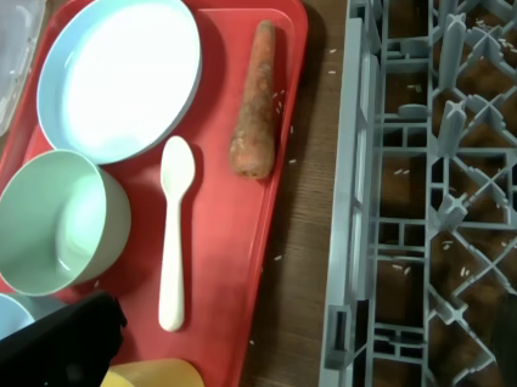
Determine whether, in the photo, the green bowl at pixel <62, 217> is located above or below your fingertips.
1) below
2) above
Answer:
2) above
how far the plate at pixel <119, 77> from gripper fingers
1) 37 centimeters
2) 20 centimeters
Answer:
1) 37 centimeters
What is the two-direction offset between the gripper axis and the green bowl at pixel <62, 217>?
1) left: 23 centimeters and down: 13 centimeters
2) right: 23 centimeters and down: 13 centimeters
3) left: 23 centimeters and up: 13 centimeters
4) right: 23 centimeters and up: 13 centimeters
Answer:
1) left: 23 centimeters and down: 13 centimeters
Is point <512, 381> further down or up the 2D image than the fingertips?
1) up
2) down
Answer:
2) down
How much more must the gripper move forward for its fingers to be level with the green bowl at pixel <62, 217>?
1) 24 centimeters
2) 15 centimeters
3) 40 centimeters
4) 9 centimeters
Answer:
1) 24 centimeters
